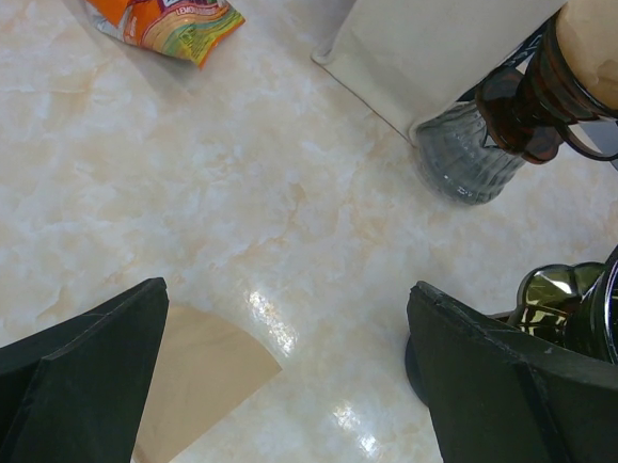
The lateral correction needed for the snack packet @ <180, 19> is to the left.
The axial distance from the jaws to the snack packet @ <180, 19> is 26.1 cm.
